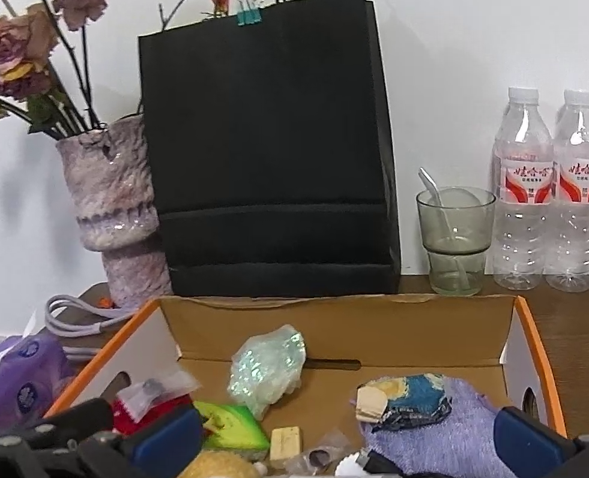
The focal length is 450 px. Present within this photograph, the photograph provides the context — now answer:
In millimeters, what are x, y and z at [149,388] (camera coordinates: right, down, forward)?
(-88, 85, 244)

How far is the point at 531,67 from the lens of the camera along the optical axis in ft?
1.371

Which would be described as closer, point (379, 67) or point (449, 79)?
point (379, 67)

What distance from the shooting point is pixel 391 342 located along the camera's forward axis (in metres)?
0.364

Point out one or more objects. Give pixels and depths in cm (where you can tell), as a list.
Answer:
- purple cloth (443,441): 24.8 cm
- black paper bag (269,148): 43.0 cm
- blue-and-yellow pouch (407,397): 28.2 cm
- glass (456,237)
- orange-edged cardboard box (539,351): 24.9 cm

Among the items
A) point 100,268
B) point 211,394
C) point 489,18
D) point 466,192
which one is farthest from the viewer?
point 100,268

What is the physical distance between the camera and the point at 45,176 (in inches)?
26.82

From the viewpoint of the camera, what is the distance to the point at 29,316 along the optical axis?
84.1 cm

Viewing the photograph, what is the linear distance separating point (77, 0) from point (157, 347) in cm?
35.1

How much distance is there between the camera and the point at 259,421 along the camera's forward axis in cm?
33.8

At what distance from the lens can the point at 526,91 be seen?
39.8 centimetres

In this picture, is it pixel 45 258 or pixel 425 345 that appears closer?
pixel 425 345

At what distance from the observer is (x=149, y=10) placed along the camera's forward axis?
52.0cm

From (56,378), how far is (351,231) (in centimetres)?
32.5

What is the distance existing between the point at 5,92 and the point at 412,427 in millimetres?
490

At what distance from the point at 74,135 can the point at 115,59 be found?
14.8 cm

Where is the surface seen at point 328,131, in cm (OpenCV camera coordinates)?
(3.0, -10.0, 40.2)

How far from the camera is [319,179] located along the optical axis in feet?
1.385
